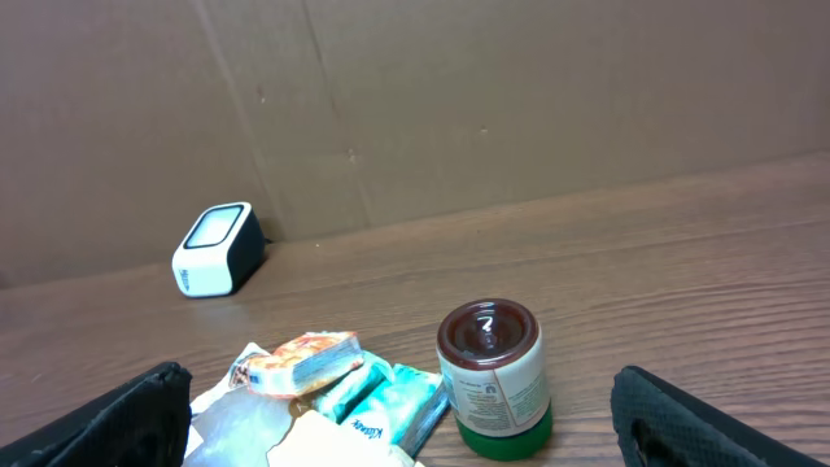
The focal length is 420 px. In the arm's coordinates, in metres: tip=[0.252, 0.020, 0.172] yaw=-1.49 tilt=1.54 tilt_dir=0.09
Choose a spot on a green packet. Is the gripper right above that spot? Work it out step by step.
Green packet: at (396, 417)
Spot straight below the gripper: below the picture
Gap right in the picture ≈ -0.048 m
Gap up in the picture ≈ 0.129 m
Picture right, in the arm's axes = (cos(yaw), sin(yaw)) = (cos(-1.49), sin(-1.49)) = (0.081, -0.997)
Picture up, in the arm's axes = (-sin(yaw), cos(yaw)) = (0.997, 0.081)
Move = gap right * picture right + gap up * picture up = -0.048 * (0.081, -0.997) + 0.129 * (0.997, 0.081) = (0.125, 0.058) m
Target = tip + move = (0.252, 0.020) + (0.125, 0.058) = (0.377, 0.078) m
Distance to move = sqrt(0.125^2 + 0.058^2) = 0.138 m
Lined up (within 0.02 m)? 0.138 >= 0.02, so no
